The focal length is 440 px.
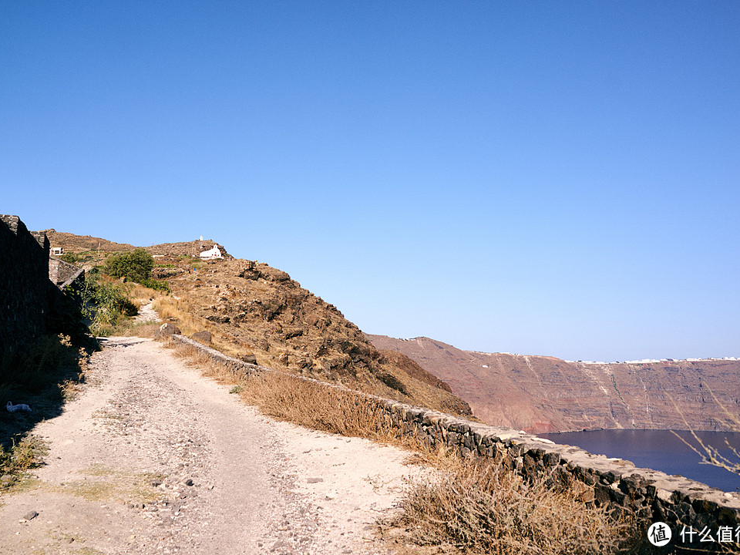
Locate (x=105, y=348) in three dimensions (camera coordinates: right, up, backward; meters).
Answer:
(-10.90, -2.92, -17.96)

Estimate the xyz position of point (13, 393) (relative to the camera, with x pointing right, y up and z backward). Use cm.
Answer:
(-681, -222, -830)

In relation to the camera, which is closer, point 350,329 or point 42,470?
point 42,470

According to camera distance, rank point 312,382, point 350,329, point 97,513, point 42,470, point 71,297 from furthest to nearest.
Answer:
point 350,329 > point 71,297 > point 312,382 > point 42,470 > point 97,513

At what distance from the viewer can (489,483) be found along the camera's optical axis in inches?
187

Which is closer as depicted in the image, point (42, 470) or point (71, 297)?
point (42, 470)

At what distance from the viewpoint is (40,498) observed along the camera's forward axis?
4.62 m

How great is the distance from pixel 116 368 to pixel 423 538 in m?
13.1

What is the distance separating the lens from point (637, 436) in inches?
2601

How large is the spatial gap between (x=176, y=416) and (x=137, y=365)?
662cm

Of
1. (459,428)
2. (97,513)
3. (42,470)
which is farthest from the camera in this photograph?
(459,428)

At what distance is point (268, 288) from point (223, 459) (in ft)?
80.6

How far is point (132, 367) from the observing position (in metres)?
14.6

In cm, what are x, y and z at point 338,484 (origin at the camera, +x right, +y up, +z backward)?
(-44, -293, -623)

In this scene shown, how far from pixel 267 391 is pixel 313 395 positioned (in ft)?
5.06

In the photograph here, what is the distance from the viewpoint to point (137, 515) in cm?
474

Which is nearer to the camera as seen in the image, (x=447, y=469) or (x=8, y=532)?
(x=8, y=532)

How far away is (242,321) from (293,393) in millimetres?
16689

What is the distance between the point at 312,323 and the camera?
1158 inches

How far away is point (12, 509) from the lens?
4.25 metres

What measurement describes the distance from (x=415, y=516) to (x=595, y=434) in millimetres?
81141

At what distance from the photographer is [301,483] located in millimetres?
6301

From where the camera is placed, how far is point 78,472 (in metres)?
5.62
